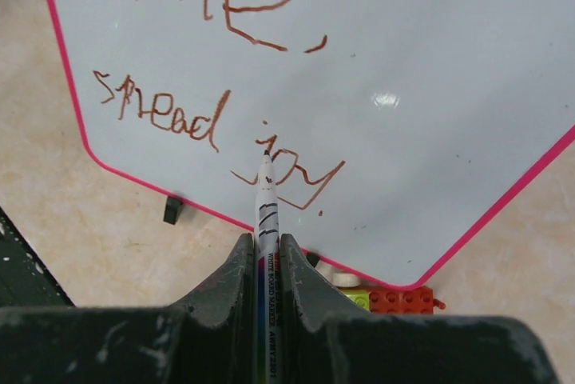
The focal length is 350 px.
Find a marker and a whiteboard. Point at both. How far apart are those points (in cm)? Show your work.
Marker: at (266, 230), depth ≈ 14.0 cm
Whiteboard: at (412, 103), depth ≈ 21.0 cm
Difference in the image plane ≈ 11.1 cm
Depth difference = 21.0 - 14.0 = 7.0 cm
Total distance = sqrt(difference in the image plane^2 + depth difference^2) = sqrt(11.1^2 + 7.0^2) = 13.1 cm
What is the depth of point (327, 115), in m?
0.234
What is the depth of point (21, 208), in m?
0.386
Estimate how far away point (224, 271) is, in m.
0.099
